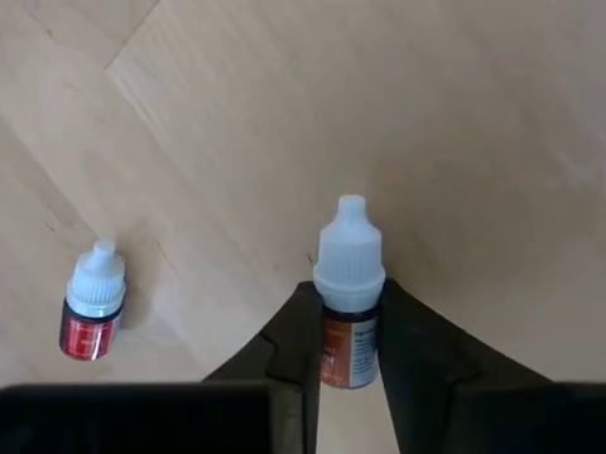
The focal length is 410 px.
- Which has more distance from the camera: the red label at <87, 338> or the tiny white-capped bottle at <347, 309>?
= red label
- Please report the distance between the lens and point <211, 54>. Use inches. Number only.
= 3.6
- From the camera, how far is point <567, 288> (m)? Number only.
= 0.085
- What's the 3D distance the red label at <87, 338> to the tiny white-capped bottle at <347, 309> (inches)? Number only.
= 3.8
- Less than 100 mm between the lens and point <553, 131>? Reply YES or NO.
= YES
